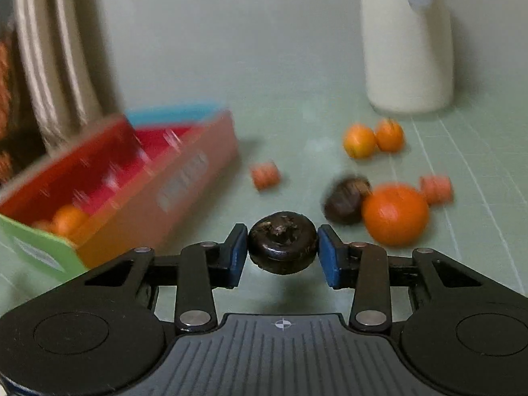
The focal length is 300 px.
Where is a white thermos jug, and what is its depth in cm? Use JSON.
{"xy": [406, 43], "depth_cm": 32.2}
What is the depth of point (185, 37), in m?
0.560
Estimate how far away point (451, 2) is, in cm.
39.9
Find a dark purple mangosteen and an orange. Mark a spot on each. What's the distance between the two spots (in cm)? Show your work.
Dark purple mangosteen: at (283, 243), depth: about 12.0 cm
Orange: at (68, 219), depth: about 19.5 cm
Difference in the image plane: about 17.3 cm
Depth difference = 19.5 - 12.0 = 7.5 cm
Total distance = sqrt(difference in the image plane^2 + depth difference^2) = sqrt(17.3^2 + 7.5^2) = 18.9 cm
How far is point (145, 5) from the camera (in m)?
0.547
